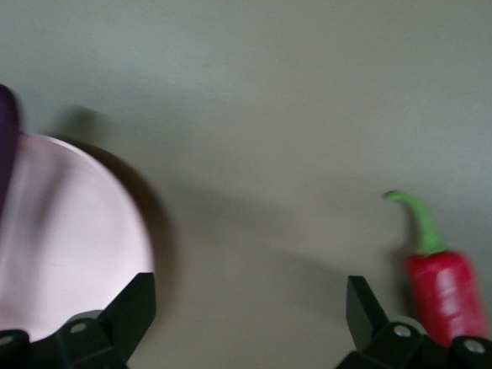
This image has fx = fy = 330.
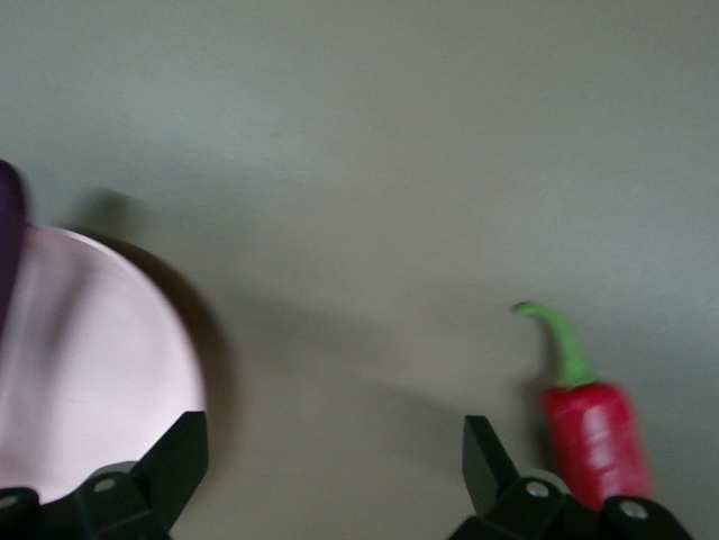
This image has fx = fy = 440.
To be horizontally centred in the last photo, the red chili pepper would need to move left.
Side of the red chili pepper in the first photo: right.
